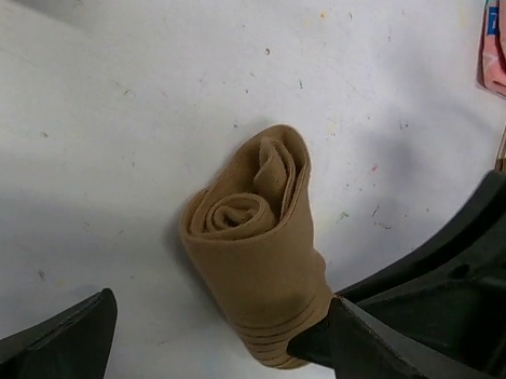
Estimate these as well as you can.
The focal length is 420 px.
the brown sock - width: 2.0 in
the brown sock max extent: 4.1 in
